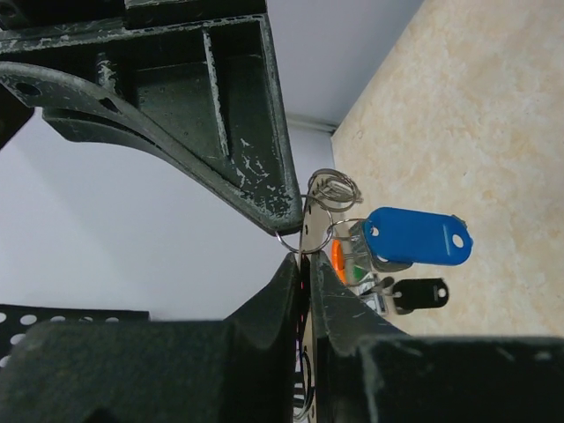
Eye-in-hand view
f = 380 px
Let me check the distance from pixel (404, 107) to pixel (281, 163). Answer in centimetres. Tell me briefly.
I get 66.6 centimetres.

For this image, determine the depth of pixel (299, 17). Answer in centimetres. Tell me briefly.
Maybe 80.2 centimetres.

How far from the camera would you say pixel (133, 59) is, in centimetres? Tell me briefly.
Its depth is about 14.7 centimetres.

